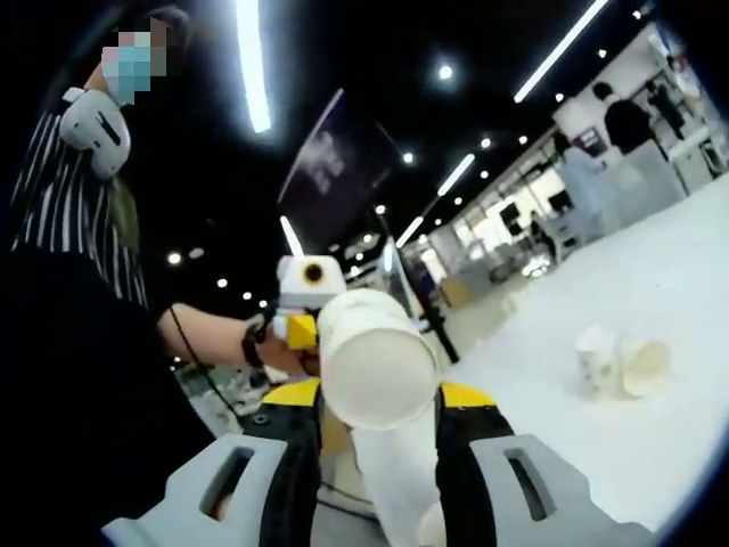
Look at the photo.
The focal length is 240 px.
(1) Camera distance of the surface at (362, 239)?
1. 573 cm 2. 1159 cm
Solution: 1
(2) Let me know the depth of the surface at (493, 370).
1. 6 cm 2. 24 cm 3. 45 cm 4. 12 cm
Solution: 3
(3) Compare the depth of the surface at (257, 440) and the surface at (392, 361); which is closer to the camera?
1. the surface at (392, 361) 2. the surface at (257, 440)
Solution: 2
